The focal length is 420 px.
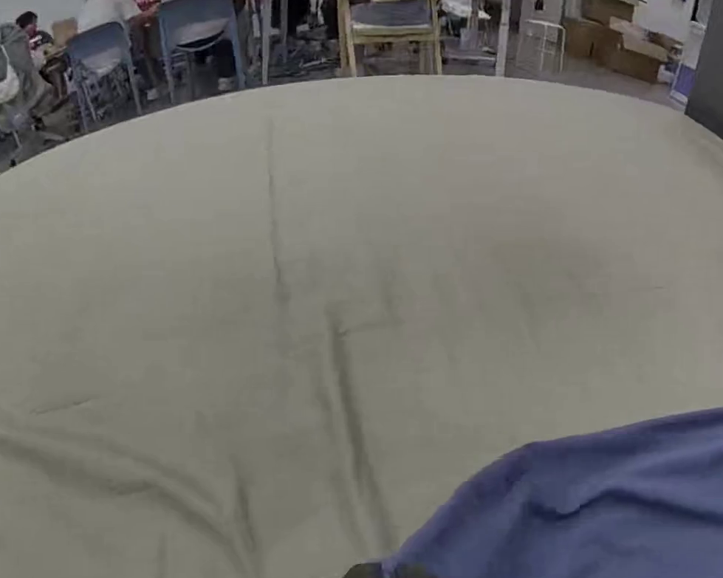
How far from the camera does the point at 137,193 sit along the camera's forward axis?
21.58 inches

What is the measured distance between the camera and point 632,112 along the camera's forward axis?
815 millimetres

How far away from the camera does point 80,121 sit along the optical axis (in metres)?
2.977

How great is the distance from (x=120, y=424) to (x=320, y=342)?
0.164m

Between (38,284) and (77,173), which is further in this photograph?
(77,173)

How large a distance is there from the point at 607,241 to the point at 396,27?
233.3cm

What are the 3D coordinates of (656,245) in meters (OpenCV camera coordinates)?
(0.329, -0.067, 0.403)

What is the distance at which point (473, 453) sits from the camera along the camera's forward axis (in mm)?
238

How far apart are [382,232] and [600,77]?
447.5 centimetres

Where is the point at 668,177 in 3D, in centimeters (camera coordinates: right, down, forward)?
(47.5, -20.7, 54.6)

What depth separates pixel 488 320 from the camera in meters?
0.321

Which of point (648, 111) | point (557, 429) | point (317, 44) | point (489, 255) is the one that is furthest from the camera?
point (317, 44)

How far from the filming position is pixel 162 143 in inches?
27.60

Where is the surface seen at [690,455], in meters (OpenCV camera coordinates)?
(0.202, 0.090, 0.189)

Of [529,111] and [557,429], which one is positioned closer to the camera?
[557,429]

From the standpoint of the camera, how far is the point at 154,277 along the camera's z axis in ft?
1.284

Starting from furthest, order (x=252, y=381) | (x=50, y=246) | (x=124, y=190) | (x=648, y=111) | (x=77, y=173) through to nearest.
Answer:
(x=648, y=111), (x=77, y=173), (x=124, y=190), (x=50, y=246), (x=252, y=381)

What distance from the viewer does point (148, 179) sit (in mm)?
580

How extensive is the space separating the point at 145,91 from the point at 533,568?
357.6 centimetres

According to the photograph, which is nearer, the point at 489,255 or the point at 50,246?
the point at 489,255

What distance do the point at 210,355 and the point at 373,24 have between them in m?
2.495

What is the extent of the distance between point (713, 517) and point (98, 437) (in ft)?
1.344

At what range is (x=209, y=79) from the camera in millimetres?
2876
